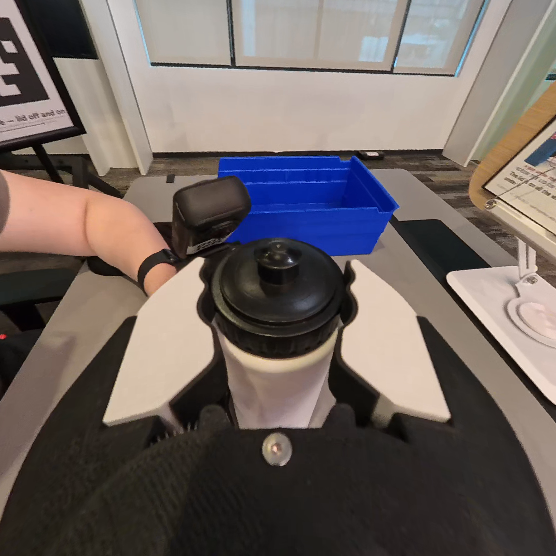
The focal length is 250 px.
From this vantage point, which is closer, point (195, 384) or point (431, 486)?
point (431, 486)

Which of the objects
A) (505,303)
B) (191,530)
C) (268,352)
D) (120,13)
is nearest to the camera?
(191,530)

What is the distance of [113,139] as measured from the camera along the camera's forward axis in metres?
2.279

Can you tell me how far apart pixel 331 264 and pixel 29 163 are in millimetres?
1850

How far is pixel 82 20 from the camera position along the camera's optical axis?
3.029 ft

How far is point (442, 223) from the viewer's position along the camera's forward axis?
0.536 meters

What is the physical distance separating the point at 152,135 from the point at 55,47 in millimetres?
1664

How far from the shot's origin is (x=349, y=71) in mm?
2382

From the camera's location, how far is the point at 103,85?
202.2 cm

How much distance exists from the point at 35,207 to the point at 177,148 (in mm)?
2692

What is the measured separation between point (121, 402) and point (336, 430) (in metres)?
0.052

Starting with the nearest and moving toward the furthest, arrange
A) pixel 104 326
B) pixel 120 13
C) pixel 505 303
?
1. pixel 104 326
2. pixel 505 303
3. pixel 120 13

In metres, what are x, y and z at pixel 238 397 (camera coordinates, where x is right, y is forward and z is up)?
(-0.023, 0.149, -0.070)

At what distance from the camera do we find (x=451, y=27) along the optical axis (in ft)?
7.479

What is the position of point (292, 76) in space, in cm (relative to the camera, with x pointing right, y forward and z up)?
(13.7, 231.8, 188.8)

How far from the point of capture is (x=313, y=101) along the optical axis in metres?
2.481

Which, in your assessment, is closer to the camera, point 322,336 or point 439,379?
point 439,379

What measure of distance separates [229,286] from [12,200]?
366 mm

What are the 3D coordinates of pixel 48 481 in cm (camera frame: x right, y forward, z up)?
(-4.4, 5.0, -4.0)

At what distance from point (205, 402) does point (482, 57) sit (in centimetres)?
380.2

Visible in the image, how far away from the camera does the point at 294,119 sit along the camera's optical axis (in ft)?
8.396

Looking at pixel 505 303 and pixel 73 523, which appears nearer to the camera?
pixel 73 523

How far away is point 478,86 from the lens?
8.213ft
